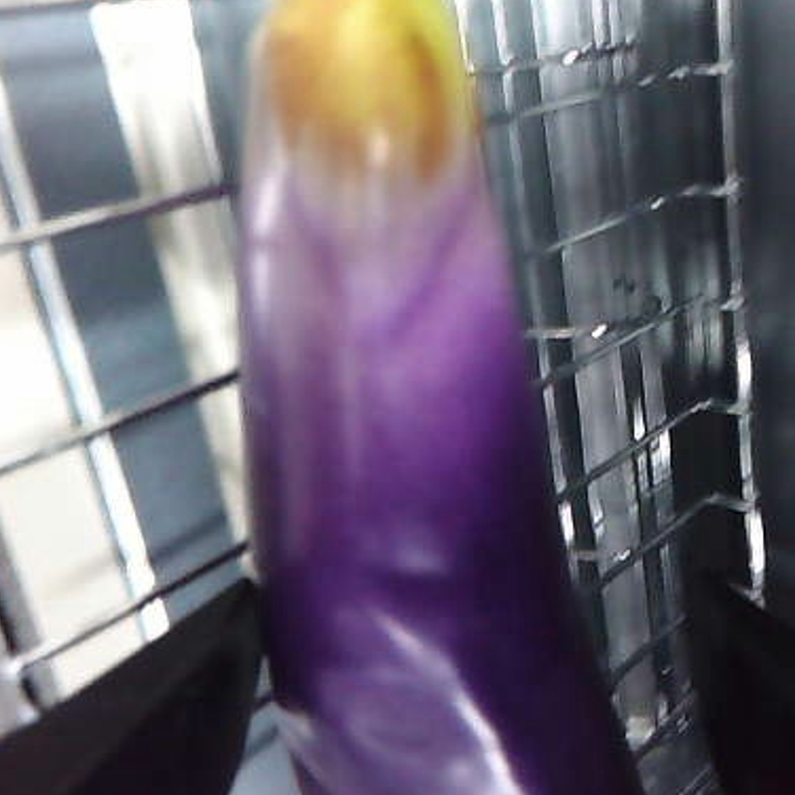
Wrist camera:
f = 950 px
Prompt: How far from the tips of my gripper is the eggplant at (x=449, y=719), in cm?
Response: 1.9 centimeters

